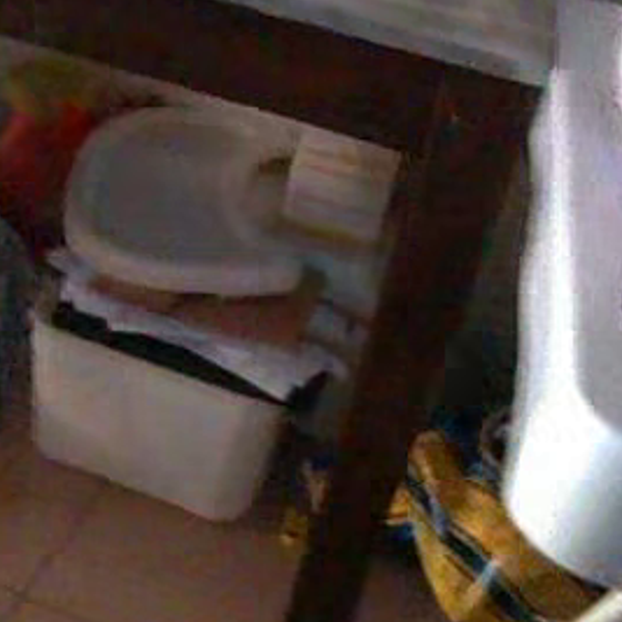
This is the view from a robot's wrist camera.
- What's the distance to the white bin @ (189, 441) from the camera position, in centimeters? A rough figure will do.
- roughly 107 cm
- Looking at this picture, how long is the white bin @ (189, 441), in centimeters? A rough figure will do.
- roughly 29 cm
